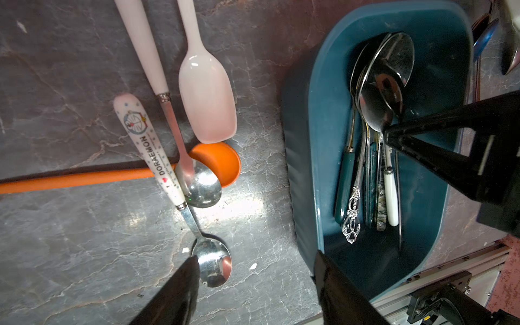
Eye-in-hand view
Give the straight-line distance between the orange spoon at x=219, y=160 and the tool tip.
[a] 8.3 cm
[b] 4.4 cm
a
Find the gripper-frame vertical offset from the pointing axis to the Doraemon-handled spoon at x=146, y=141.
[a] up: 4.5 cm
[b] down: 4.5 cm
a
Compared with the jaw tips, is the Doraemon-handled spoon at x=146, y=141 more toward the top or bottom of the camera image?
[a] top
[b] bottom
a
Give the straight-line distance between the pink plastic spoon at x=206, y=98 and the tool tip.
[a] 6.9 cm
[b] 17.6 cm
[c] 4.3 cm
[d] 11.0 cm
d
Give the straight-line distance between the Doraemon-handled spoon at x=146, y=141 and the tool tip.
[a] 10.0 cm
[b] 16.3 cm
a
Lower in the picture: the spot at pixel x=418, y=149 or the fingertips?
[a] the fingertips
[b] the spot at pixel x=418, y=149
a
